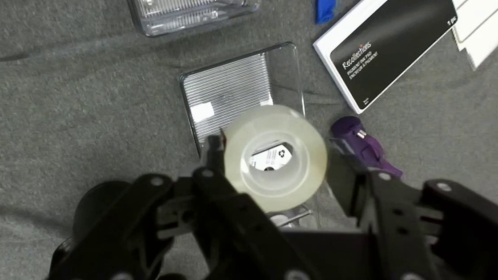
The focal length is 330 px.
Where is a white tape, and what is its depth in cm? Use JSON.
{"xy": [270, 125], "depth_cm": 16.4}
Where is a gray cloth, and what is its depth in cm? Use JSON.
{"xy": [61, 118], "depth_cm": 33.8}
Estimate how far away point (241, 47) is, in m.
0.377
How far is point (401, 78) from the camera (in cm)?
47.4
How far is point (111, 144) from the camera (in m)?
0.363
